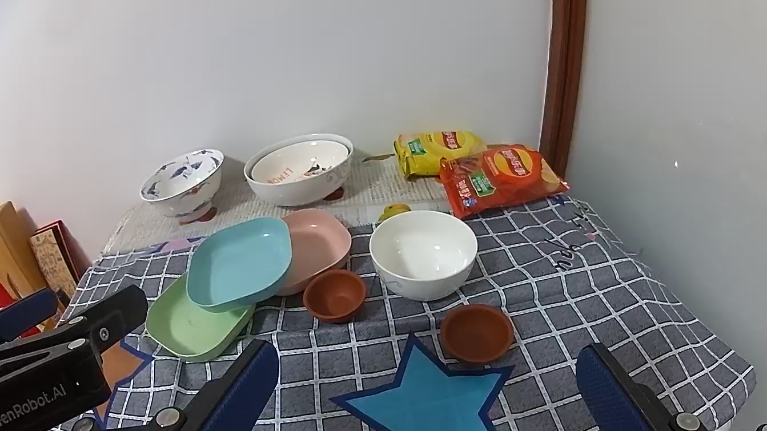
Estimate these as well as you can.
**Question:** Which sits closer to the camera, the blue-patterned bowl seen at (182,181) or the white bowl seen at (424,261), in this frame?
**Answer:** The white bowl, by the look of it.

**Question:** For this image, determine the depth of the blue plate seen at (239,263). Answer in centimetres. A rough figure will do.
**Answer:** That's 41 centimetres.

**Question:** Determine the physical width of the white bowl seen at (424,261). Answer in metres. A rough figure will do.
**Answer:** About 0.12 metres across.

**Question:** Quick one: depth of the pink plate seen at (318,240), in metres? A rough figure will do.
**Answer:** Depth: 0.48 metres.

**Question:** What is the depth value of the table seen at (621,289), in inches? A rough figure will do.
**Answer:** Maybe 16 inches.

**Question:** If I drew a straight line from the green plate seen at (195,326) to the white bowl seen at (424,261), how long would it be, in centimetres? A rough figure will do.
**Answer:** I'd say 31 centimetres.

